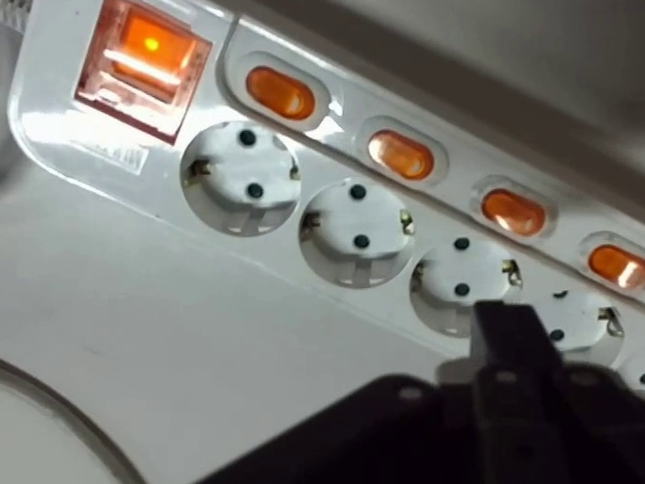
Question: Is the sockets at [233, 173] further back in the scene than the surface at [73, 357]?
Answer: No.

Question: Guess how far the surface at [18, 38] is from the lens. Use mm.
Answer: 250 millimeters.

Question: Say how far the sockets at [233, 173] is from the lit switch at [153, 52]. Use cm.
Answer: 4.9 centimeters.

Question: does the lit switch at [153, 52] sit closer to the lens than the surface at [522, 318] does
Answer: No.

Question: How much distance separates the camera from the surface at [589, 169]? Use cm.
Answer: 25.4 centimeters.

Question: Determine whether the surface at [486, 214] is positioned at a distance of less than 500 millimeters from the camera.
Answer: Yes.

